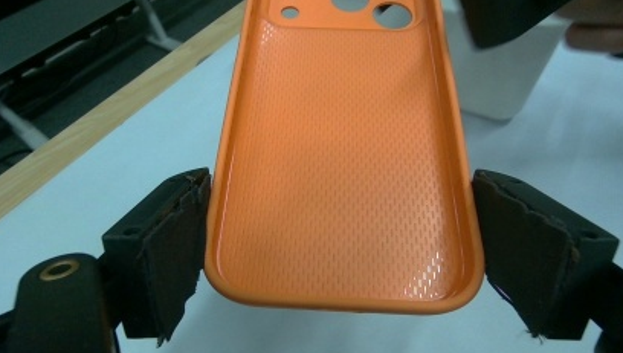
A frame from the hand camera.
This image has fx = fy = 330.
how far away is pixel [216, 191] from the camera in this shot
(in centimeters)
9.2

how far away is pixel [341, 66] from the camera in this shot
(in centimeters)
12.0

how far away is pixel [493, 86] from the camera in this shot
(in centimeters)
27.1

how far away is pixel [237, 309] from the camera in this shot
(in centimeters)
22.8

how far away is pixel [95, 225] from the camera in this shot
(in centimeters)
28.7

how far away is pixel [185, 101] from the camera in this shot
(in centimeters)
37.9

